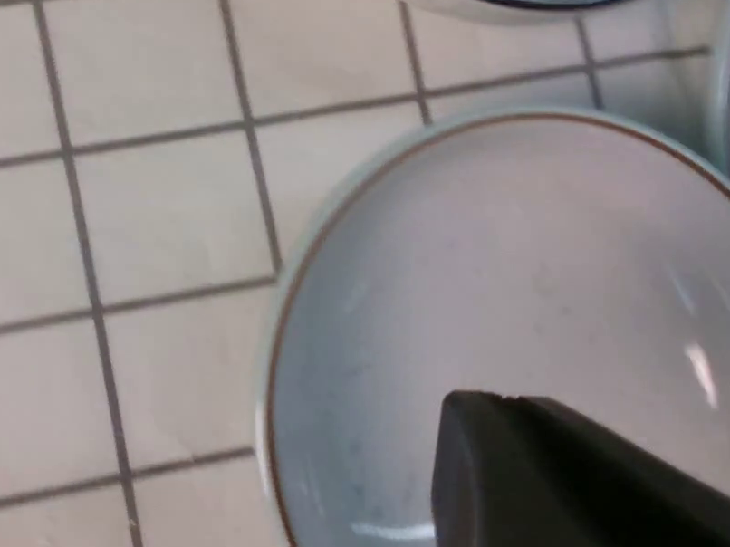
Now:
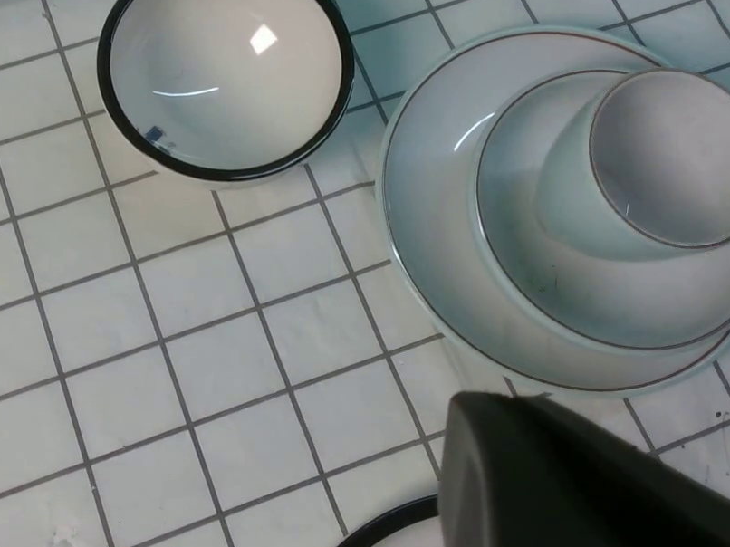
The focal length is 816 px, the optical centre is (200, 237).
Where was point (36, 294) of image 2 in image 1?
[66, 151]
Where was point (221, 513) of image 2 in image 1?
out of view
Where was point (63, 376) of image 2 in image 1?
[101, 311]
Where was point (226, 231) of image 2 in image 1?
[417, 94]
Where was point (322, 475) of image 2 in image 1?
out of view
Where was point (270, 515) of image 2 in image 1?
out of view
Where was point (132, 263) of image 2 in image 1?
[245, 124]
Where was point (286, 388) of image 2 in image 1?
hidden
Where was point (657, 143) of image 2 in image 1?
out of view
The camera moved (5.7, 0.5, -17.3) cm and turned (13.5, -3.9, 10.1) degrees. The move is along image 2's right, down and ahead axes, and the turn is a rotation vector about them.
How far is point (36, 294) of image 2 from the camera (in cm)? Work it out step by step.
Match in image 1: (66, 151)
Lens distortion: small
Without the rotation = (66, 151) rotated by (-13.5, 3.9, -10.1) degrees = (126, 363)
Shift in x = 126 − 36 = 90 px
Pixels from centre = 126 − 200 = -74 px
Depth = (focal length × move right − pixels from centre × move ahead) ÷ shift = (816 × 5.7 − (-74) × (-17.3)) ÷ 90 = (4651.2 − 1280.2) ÷ 90 = 3371 ÷ 90 = 37.5 cm
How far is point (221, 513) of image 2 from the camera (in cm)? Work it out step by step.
Match in image 1: out of view, so can't triangulate
Estimated depth ≈ 35.2 cm
